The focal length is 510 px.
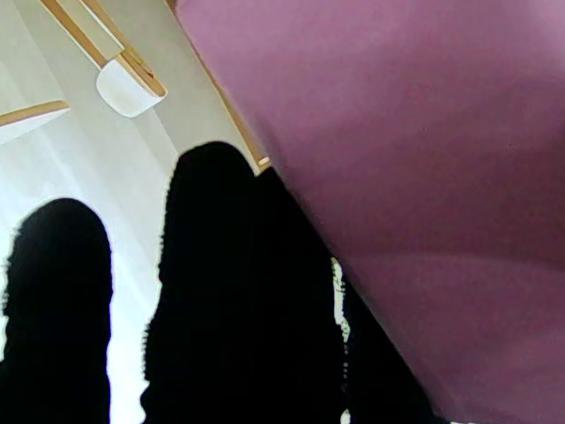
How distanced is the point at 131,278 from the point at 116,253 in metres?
0.02

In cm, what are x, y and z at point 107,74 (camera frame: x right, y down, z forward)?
(-14.6, -11.5, 43.8)

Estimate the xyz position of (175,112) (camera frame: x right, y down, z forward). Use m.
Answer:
(-0.094, -0.087, 0.459)

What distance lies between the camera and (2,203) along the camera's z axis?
1.247 feet

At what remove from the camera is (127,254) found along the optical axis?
1.366 feet

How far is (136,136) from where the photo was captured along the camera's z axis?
1.441ft

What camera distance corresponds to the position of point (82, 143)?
0.42 m

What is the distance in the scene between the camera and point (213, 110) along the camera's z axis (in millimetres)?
476

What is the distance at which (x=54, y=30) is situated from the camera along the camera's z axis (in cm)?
42.4

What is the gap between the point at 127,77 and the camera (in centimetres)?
44.5

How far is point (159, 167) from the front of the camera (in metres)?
0.44

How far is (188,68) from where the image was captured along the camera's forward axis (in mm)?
473

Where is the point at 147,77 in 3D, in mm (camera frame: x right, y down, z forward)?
(-117, -116, 453)
